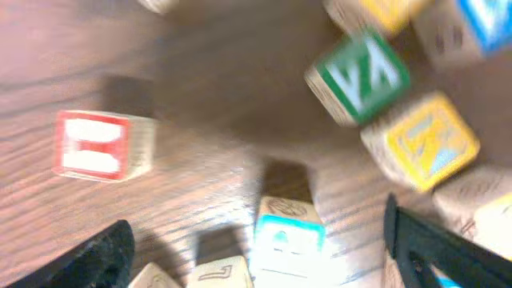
- How far must the fingertips go to be at the blue-faced block at (x=289, y=235)? Give it in meters.
- approximately 0.027 m
- distance gripper fingertips→the green block at (x=358, y=76)? Give it in meters.
- approximately 0.079 m
